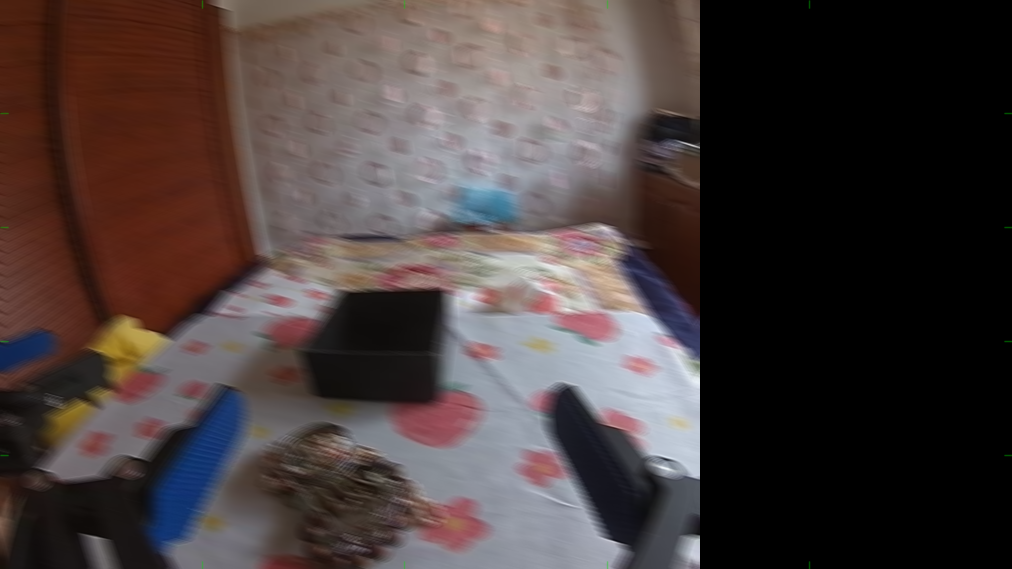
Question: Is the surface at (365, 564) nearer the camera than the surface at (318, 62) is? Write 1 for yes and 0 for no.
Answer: 1

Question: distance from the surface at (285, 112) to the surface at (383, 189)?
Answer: Approximately 0.80 meters.

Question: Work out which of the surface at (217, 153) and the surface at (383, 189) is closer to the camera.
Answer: That's the surface at (217, 153).

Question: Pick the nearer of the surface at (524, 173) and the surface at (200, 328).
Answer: The surface at (200, 328) is closest.

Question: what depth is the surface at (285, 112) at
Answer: About 2.14 meters from the camera.

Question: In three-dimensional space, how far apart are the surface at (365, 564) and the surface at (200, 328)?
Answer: I get 0.45 meters.

